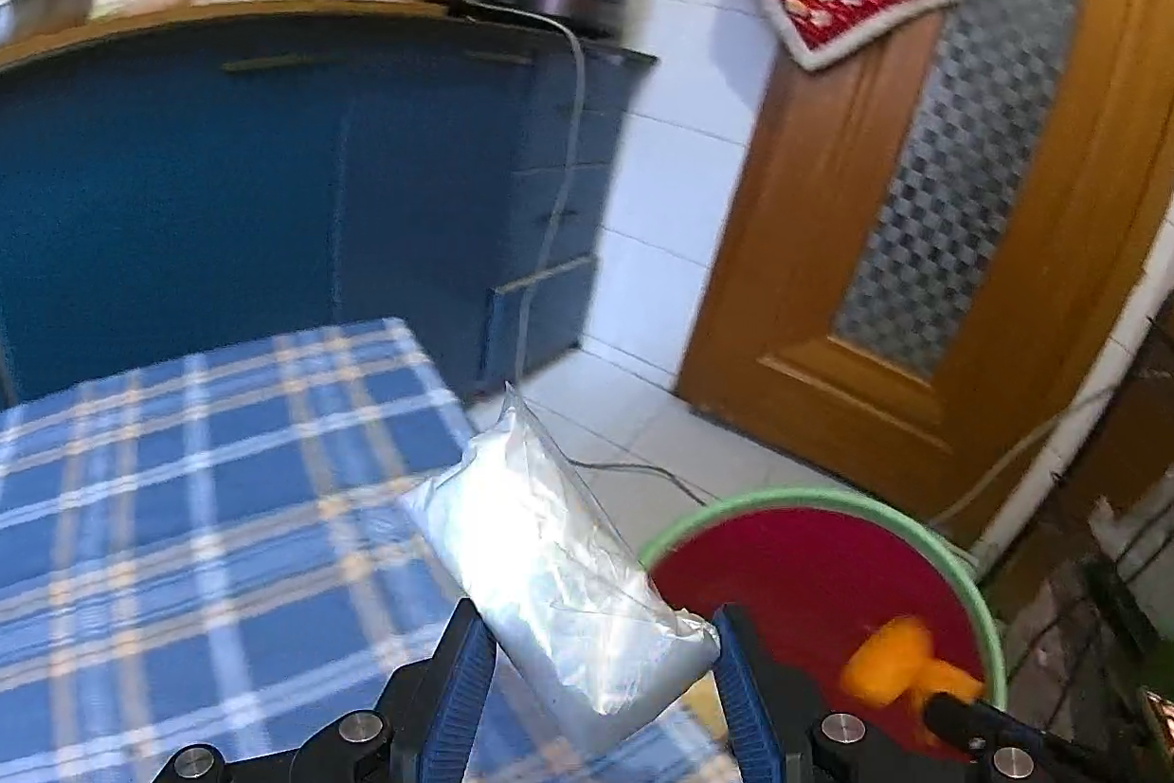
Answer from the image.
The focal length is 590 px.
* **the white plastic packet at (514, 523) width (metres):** 0.03
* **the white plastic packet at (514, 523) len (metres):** 0.06
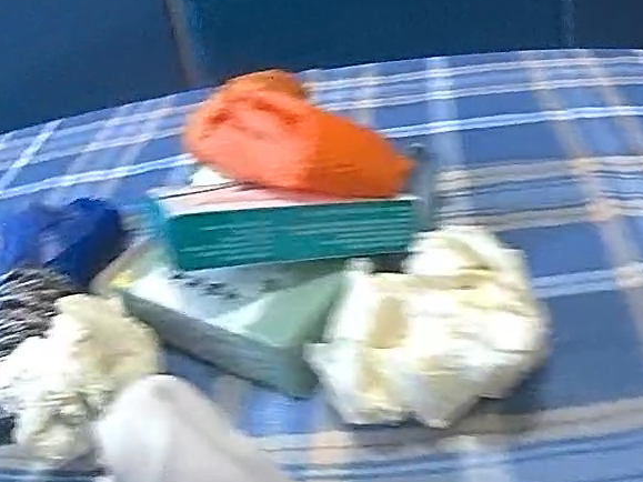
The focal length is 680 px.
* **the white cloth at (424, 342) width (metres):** 0.05
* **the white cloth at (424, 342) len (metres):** 0.07
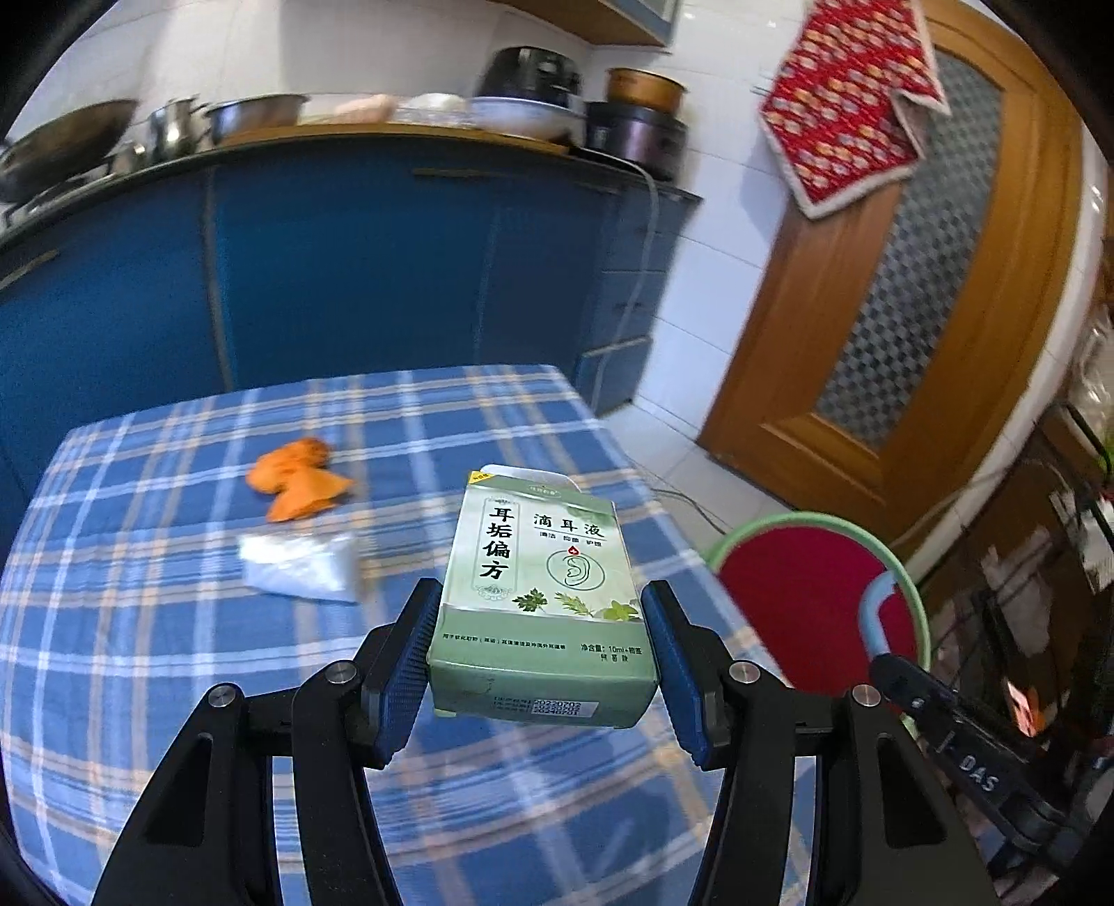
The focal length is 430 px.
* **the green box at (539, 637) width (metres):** 0.05
